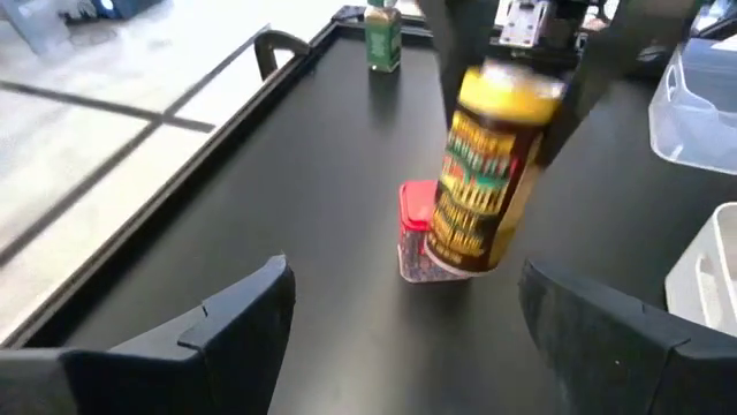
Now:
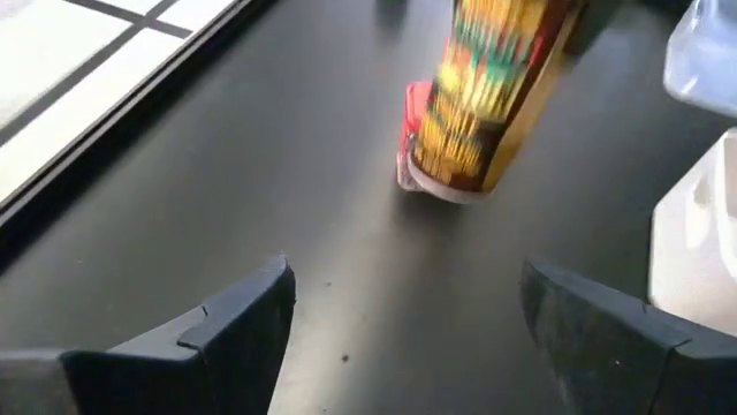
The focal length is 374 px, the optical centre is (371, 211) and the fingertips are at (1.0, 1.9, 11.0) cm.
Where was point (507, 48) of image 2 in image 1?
[490, 167]
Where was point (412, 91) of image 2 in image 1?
[405, 192]
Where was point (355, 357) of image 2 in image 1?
out of view
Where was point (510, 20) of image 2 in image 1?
[490, 145]
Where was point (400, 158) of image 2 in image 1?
[401, 253]
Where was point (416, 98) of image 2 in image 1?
[410, 199]
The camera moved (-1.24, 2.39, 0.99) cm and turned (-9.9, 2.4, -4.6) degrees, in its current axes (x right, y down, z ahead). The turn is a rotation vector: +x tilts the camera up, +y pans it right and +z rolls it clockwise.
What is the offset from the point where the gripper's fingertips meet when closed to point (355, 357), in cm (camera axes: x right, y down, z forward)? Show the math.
In image 1: out of view, so can't triangulate
Depth ≈ 26.3 cm
Right of the camera ≈ -1.2 cm
Down from the camera ≈ 10.4 cm
From the fingertips = (right, down, depth) − fingertips = (-1.2, 10.4, 26.3) − (1.0, 1.9, 11.0) = (-2.2, 8.5, 15.3) cm
Would closing now pinch that exact spot? no
